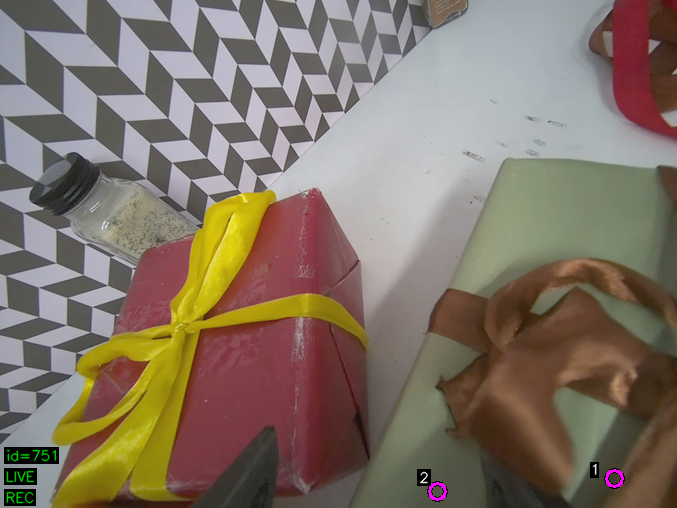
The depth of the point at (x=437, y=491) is 8.7 cm.
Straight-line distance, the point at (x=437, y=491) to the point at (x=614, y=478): 4.9 cm.
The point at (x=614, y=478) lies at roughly 7.1 cm from the camera.
